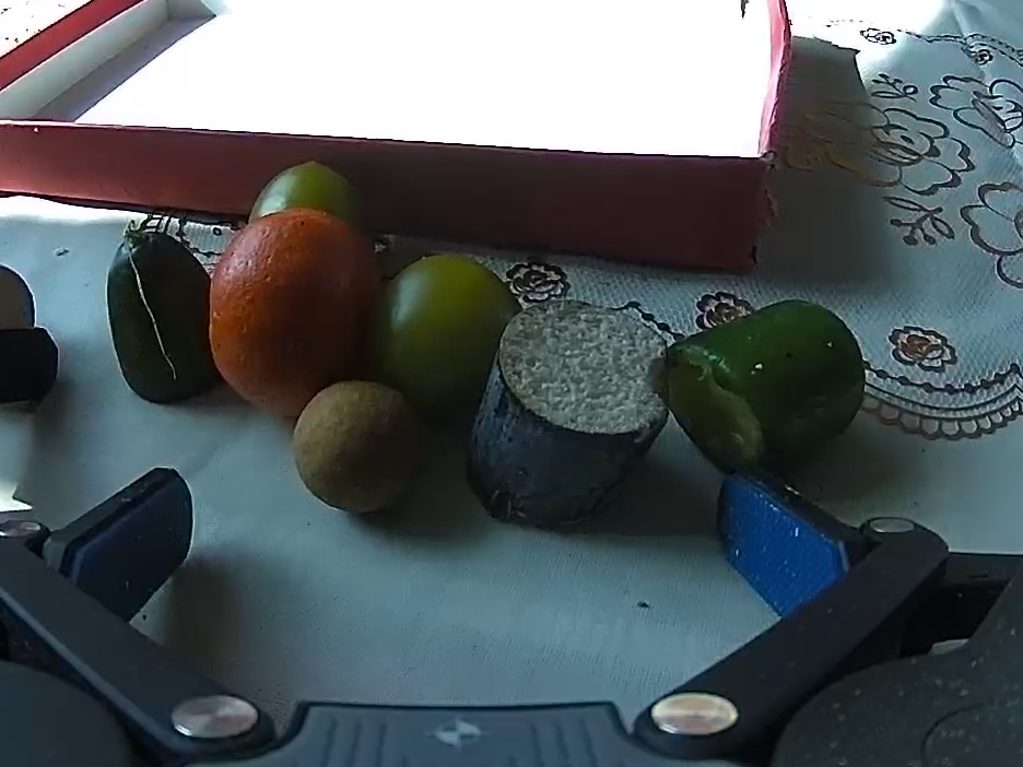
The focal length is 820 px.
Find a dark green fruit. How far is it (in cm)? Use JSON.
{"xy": [159, 329], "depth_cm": 18.4}
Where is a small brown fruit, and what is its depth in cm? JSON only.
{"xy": [353, 445], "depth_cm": 15.3}
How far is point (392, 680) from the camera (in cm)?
13.1
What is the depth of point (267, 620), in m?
0.14
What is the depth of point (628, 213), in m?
0.21
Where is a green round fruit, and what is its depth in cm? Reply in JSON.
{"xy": [443, 329], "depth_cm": 16.8}
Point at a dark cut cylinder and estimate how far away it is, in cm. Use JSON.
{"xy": [566, 415], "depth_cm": 14.0}
